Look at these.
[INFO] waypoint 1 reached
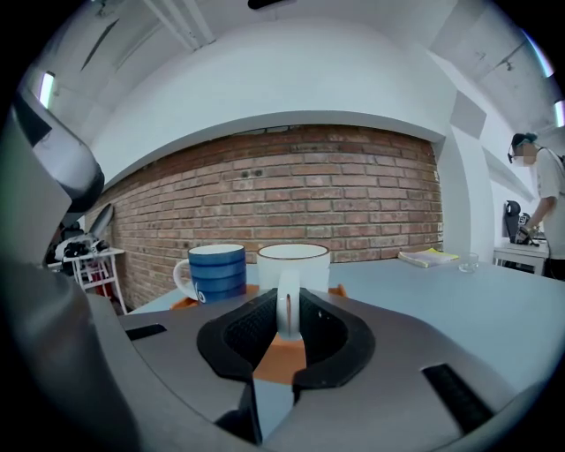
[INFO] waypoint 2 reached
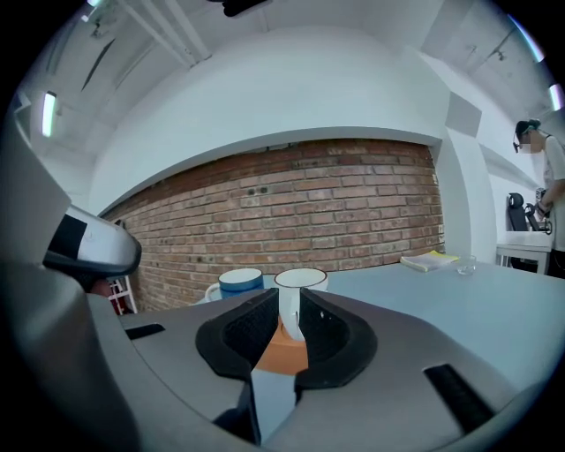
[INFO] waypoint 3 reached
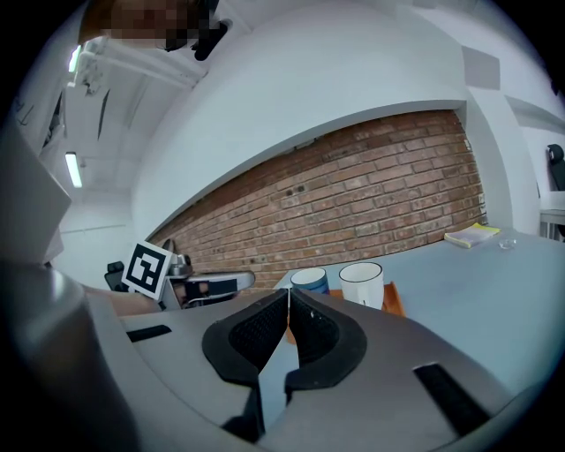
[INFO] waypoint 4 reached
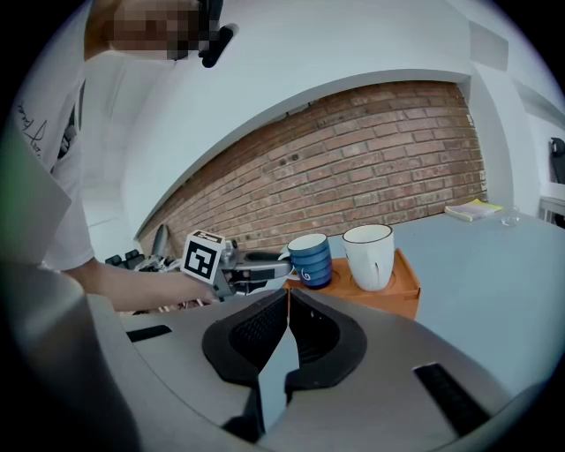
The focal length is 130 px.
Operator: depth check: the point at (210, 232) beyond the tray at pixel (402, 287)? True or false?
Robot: true
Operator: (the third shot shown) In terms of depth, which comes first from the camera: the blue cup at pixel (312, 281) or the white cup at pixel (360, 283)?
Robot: Closer: the white cup
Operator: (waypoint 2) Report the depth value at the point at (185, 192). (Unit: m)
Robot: I'd estimate 0.746 m.
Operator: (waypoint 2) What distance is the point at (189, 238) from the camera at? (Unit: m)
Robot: The camera is 0.737 m from the point at (189, 238).
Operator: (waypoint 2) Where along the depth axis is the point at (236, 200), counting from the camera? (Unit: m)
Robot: I'd say 0.690 m.
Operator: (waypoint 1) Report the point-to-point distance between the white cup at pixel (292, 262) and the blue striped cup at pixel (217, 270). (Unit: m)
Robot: It comes to 0.086 m.
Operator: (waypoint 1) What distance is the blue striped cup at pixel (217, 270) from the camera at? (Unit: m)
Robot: 0.134 m, roughly.
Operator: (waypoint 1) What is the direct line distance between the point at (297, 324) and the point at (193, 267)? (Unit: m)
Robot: About 0.125 m, straight-line.
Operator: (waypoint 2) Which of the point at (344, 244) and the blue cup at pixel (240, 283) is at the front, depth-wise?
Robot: The blue cup at pixel (240, 283) is in front.
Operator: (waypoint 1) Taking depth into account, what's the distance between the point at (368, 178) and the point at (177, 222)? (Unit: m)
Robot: Estimated: 1.054 m.
